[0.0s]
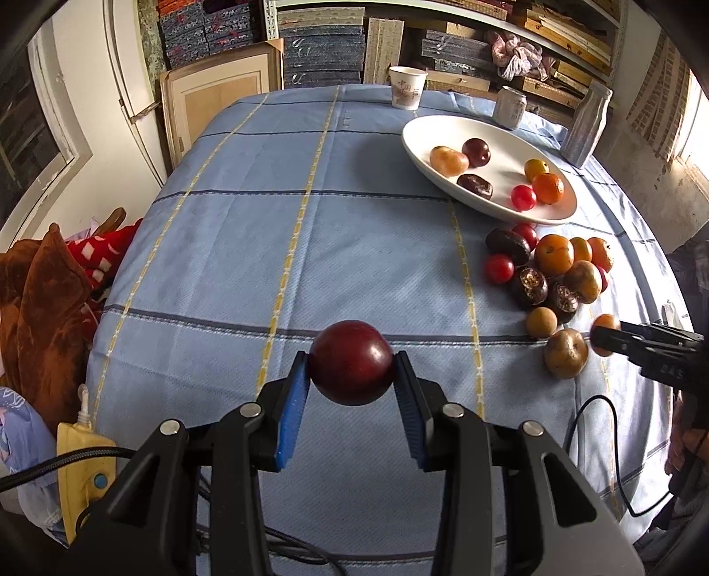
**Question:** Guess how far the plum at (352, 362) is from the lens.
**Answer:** 107mm

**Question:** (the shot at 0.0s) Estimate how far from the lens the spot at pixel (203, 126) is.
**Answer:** 1018mm

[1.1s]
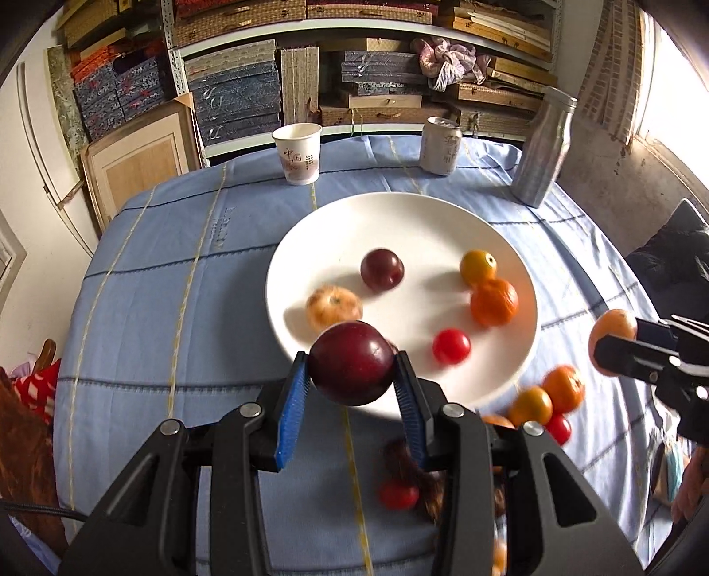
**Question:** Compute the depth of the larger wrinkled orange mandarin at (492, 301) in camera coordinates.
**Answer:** 206mm

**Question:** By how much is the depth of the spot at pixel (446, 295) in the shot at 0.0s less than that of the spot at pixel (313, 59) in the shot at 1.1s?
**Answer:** 615mm

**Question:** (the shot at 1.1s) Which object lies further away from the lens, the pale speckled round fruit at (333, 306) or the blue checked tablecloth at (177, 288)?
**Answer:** the blue checked tablecloth

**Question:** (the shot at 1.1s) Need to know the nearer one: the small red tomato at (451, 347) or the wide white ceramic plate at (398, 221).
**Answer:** the small red tomato

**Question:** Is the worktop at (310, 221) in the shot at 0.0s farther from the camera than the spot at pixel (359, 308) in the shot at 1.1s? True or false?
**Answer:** true

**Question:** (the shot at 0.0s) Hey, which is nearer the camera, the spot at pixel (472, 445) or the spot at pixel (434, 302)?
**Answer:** the spot at pixel (472, 445)

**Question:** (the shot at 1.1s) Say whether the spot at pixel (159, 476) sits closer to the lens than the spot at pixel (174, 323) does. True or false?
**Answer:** true

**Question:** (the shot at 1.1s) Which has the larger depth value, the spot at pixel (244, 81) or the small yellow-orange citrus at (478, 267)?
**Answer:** the spot at pixel (244, 81)

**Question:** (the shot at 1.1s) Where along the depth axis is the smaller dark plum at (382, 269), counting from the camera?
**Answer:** 234mm

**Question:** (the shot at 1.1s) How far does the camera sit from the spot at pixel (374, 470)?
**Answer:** 170mm

